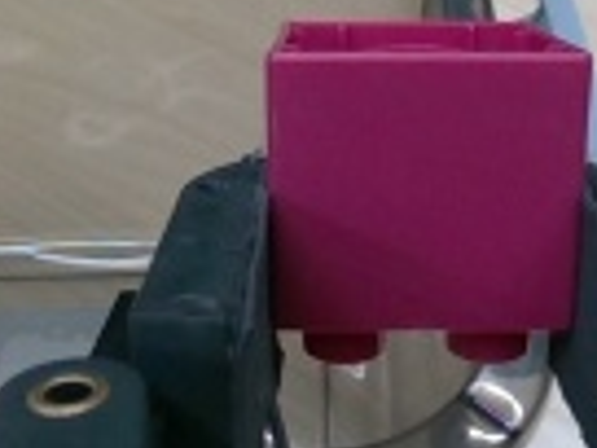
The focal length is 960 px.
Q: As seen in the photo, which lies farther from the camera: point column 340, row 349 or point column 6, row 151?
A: Point column 6, row 151.
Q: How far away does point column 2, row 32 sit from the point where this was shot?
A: 26.3cm.
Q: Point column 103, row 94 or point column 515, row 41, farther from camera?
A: Point column 103, row 94.
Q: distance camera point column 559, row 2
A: 19.9cm.
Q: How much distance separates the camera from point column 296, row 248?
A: 9.5cm.
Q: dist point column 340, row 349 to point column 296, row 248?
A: 1.3cm.
